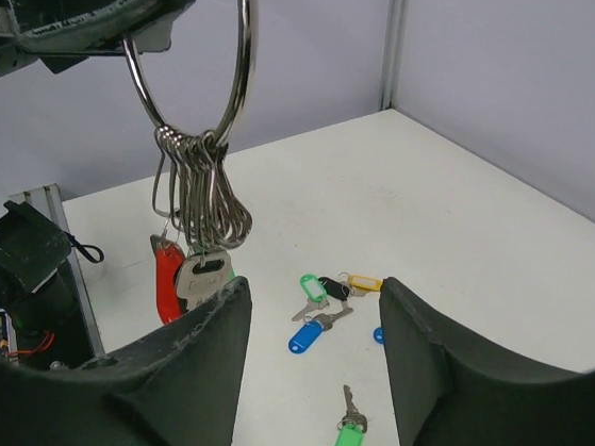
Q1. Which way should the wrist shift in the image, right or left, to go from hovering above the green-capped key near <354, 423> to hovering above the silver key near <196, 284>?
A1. left

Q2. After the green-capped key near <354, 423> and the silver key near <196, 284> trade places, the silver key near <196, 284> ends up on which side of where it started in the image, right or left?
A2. right

